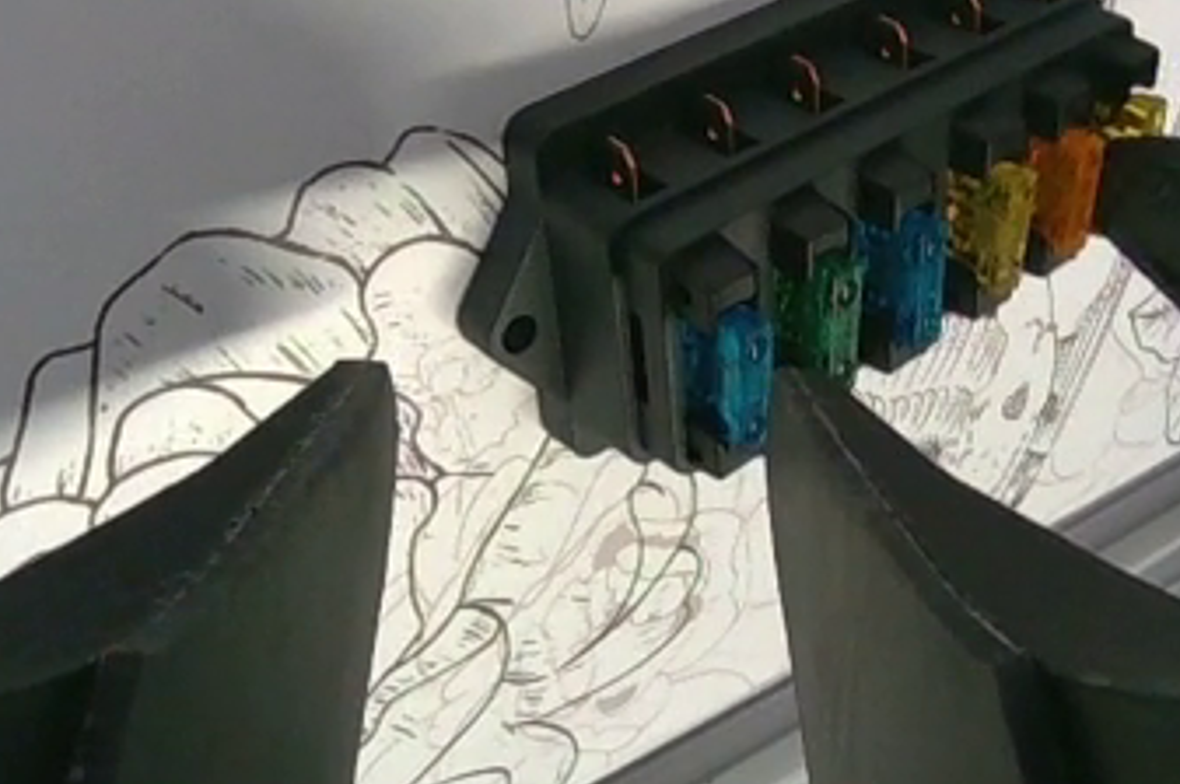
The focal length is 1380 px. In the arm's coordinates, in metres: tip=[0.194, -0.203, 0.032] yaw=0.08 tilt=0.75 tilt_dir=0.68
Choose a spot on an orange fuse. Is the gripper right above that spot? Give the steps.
Orange fuse: pixel (1069, 159)
Going straight down, the gripper lands at: (404, 287)
Gap right in the image ≈ 0.084 m
Gap up in the image ≈ 0.007 m
Image right, in the arm's axes = (cos(yaw), sin(yaw)) = (cos(0.08), sin(0.08)) = (0.997, 0.080)
Image up, in the arm's axes = (-sin(yaw), cos(yaw)) = (-0.080, 0.997)
Move = gap right × image right + gap up × image up = 0.084 × (0.997, 0.080) + 0.007 × (-0.080, 0.997) = (0.083, 0.014) m
New position = tip + move = (0.194, -0.203) + (0.083, 0.014) = (0.277, -0.189) m
Distance to move = √(0.083² + 0.014²) = 0.084 m
Lined up (within 0.02 m)? 0.084 ≥ 0.02, so no
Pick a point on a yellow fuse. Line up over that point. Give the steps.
Yellow fuse: pixel (992, 211)
Going straight down, the gripper lands at: (404, 287)
Gap right in the image ≈ 0.070 m
Gap up in the image ≈ 0.002 m
Image right, in the arm's axes = (cos(yaw), sin(yaw)) = (cos(0.08), sin(0.08)) = (0.997, 0.080)
Image up, in the arm's axes = (-sin(yaw), cos(yaw)) = (-0.080, 0.997)
Move = gap right × image right + gap up × image up = 0.070 × (0.997, 0.080) + 0.002 × (-0.080, 0.997) = (0.070, 0.008) m
New position = tip + move = (0.194, -0.203) + (0.070, 0.008) = (0.264, -0.195) m
Distance to move = √(0.070² + 0.008²) = 0.070 m
Lined up to begin with (within 0.02 m)? 0.070 ≥ 0.02, so no
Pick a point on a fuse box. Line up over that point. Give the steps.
Fuse box: pixel (828, 176)
Going straight down, the gripper lands at: (404, 287)
Gap right in the image ≈ 0.044 m
Gap up in the image ≈ 0.013 m
Image right, in the arm's axes = (cos(yaw), sin(yaw)) = (cos(0.08), sin(0.08)) = (0.997, 0.080)
Image up, in the arm's axes = (-sin(yaw), cos(yaw)) = (-0.080, 0.997)
Move = gap right × image right + gap up × image up = 0.044 × (0.997, 0.080) + 0.013 × (-0.080, 0.997) = (0.043, 0.016) m
New position = tip + move = (0.194, -0.203) + (0.043, 0.016) = (0.237, -0.187) m
Distance to move = √(0.043² + 0.016²) = 0.046 m
Lined up to begin with (within 0.02 m)? 0.046 ≥ 0.02, so no
